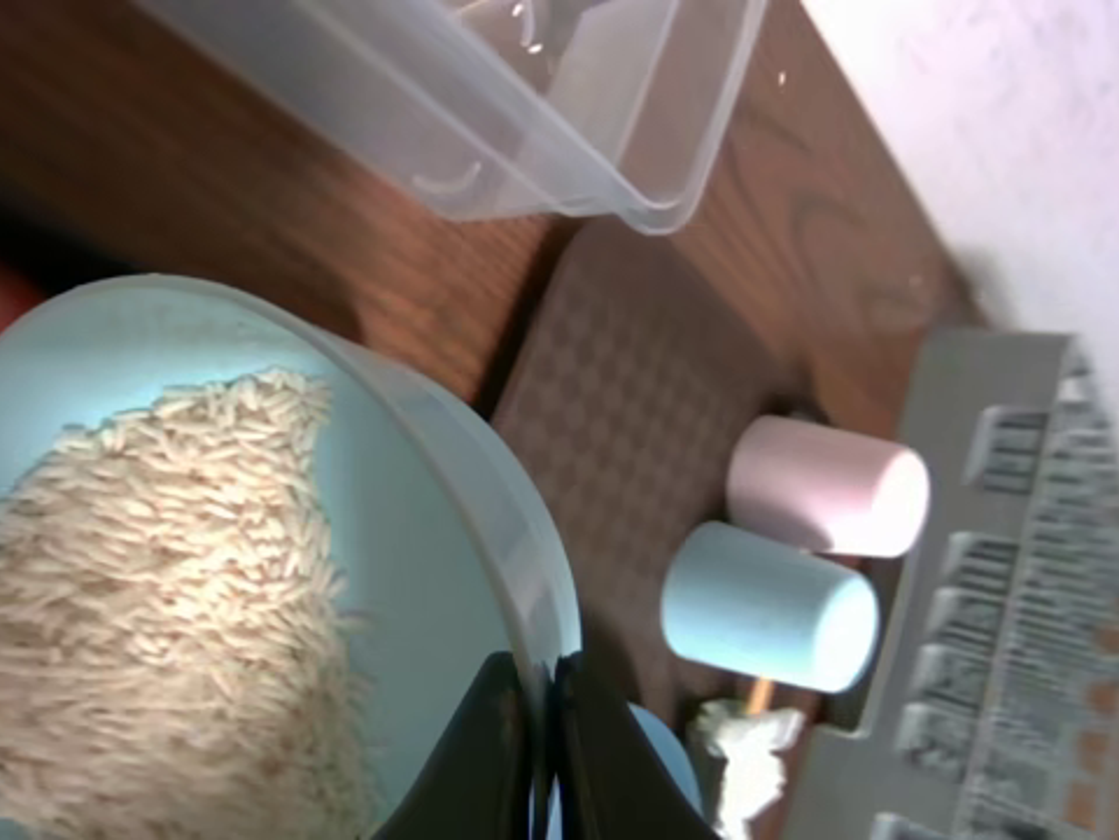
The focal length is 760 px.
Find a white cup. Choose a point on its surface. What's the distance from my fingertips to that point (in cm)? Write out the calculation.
Where the fingertips would meet: at (534, 690), depth ≈ 9.5 cm
White cup: at (765, 607), depth ≈ 35.2 cm
Forward = object depth - fingertip depth = 35.2 - 9.5 = 25.7 cm
Right of the fingertips ≈ 10.5 cm
Down from the fingertips ≈ 5.3 cm
Total distance = sqrt(forward^2 + right^2 + down^2) = sqrt(25.7^2 + 10.5^2 + 5.3^2) = 28.3 cm
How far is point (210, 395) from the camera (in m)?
0.139
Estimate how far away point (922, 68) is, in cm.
45.1
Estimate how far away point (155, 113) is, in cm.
21.4
